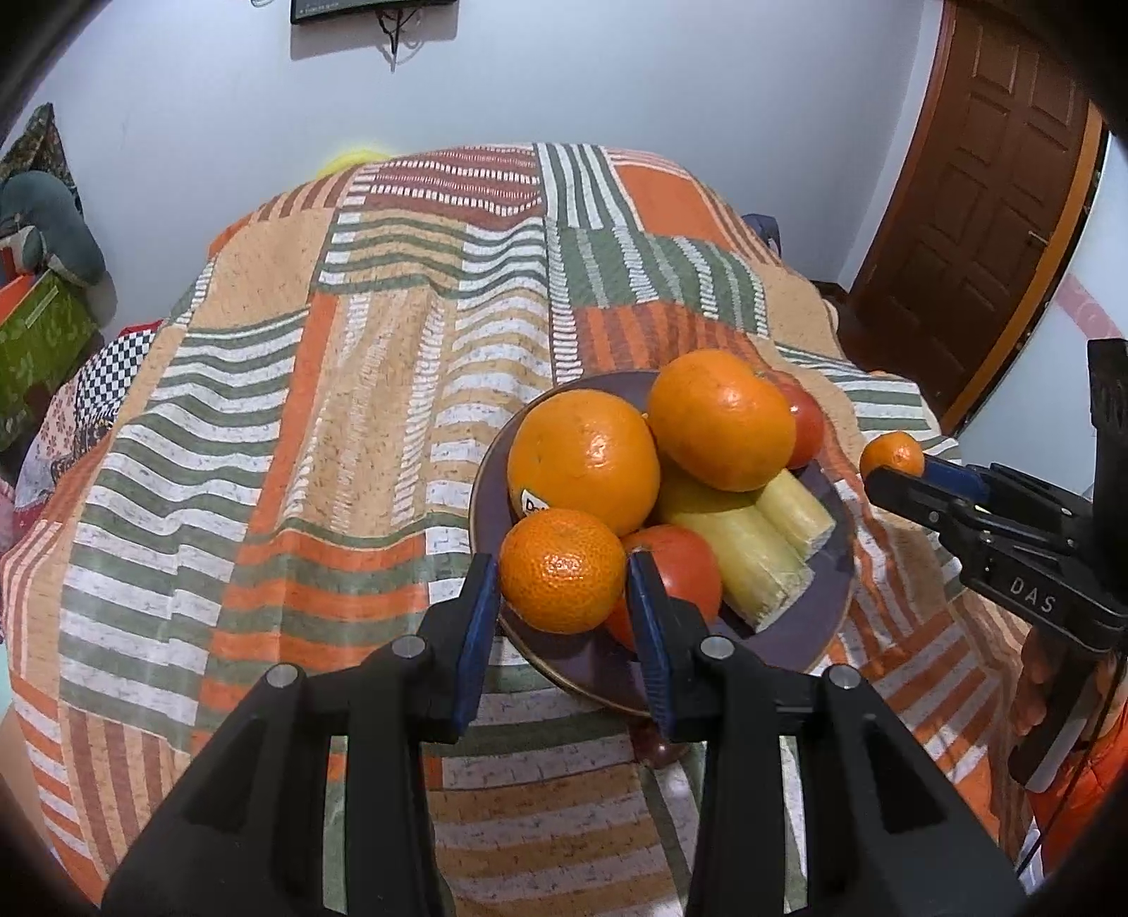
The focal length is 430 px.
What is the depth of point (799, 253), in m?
1.543
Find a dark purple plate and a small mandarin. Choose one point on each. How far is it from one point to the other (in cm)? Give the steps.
Dark purple plate: pixel (825, 607), depth ≈ 16.8 cm
Small mandarin: pixel (562, 565), depth ≈ 10.4 cm
Offset in the image plane ≈ 13.0 cm
Depth offset = 16.8 − 10.4 = 6.4 cm
Total distance = √(offset in the image plane² + depth offset²) = √(13.0² + 6.4²) = 14.5 cm
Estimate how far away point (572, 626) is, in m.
0.106
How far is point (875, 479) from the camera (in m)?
0.152
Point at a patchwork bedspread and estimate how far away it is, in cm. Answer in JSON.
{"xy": [353, 424], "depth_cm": 21.4}
